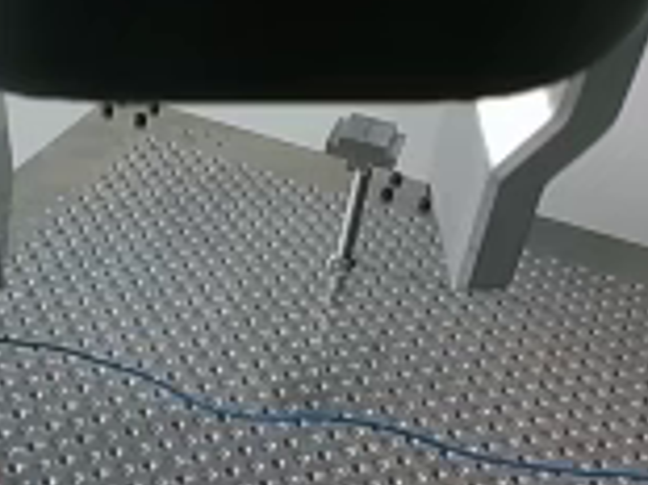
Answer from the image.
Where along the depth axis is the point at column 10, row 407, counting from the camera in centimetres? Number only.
69.3
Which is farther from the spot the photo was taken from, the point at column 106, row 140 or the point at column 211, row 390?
point at column 106, row 140
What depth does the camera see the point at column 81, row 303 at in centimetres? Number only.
79.5
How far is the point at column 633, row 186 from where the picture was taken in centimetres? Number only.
145.2
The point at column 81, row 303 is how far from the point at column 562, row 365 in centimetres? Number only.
30.7
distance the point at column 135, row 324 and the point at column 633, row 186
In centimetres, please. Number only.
81.1
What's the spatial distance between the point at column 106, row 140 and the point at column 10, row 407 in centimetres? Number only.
34.8
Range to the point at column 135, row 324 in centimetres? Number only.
78.6
